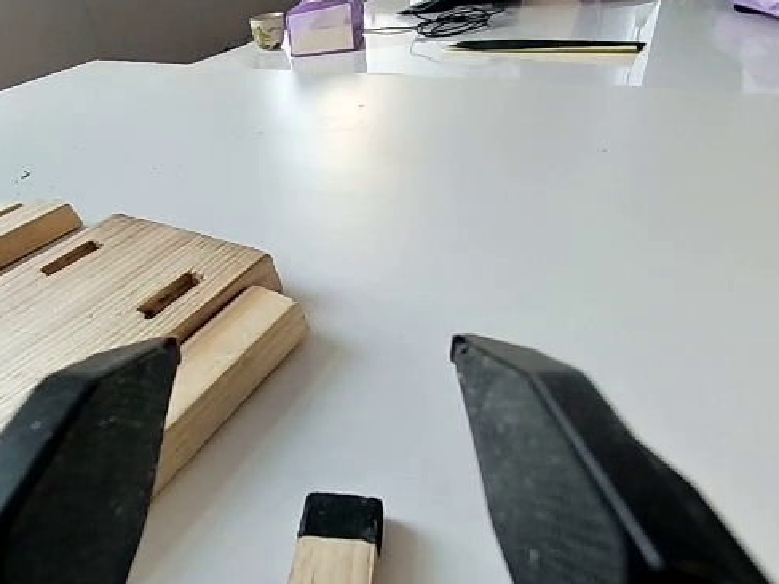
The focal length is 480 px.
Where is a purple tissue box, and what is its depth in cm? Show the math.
Pixel: (321, 27)
Edge pixels: (286, 26), (363, 18)
Span in pixels = sqrt((363 - 286)**2 + (26 - 18)**2) = 77 px
Physical span ~ 11.1 cm
Distance from the camera = focal length * physical span / span in pixels = 480 * 11.1 / 77 = 69.2 cm
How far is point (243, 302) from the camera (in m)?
0.216
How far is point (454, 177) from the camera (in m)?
0.331
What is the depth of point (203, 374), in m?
0.185
